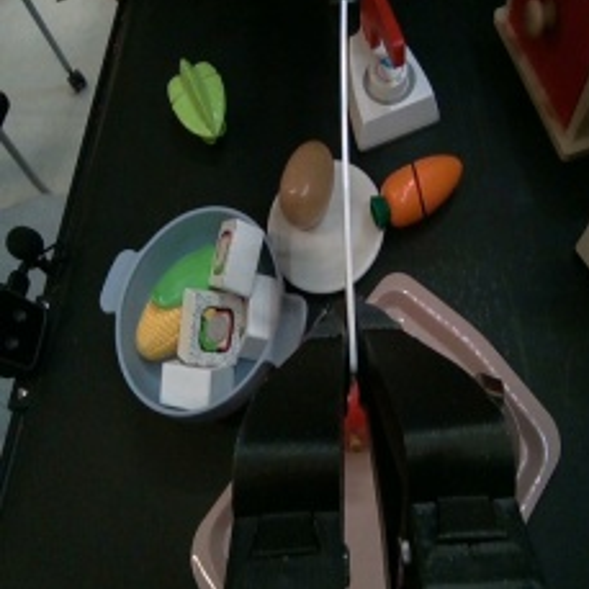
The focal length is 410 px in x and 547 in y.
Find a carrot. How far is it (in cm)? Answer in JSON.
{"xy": [420, 189], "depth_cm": 31.9}
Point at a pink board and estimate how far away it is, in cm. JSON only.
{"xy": [459, 327], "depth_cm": 29.1}
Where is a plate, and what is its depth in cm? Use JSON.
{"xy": [315, 258], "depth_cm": 33.6}
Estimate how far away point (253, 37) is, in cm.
46.5
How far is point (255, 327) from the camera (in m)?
0.274
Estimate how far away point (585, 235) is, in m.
0.294
